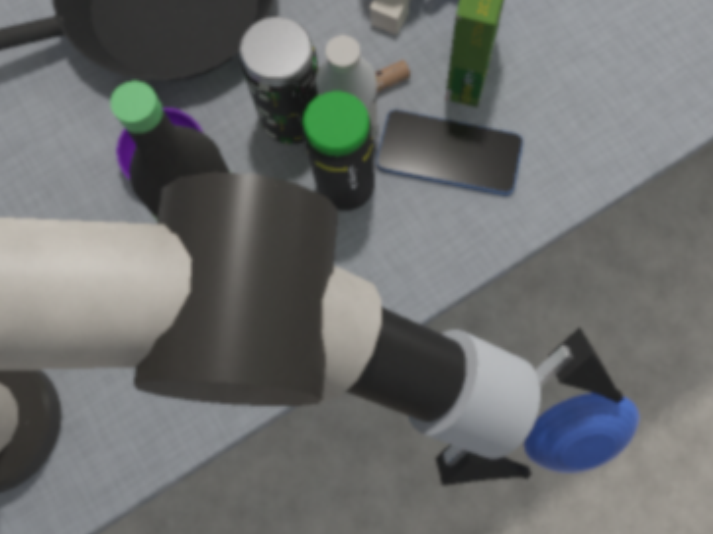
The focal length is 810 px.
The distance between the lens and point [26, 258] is 39.8 cm.
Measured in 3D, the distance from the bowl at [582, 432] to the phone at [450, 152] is 37.7 cm.
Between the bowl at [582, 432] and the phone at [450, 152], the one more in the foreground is the bowl.
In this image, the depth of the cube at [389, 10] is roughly 88.1 cm.
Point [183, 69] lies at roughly 90.2 cm from the camera.
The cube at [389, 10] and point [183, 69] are 23.4 cm apart.
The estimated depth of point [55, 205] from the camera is 86.8 cm.
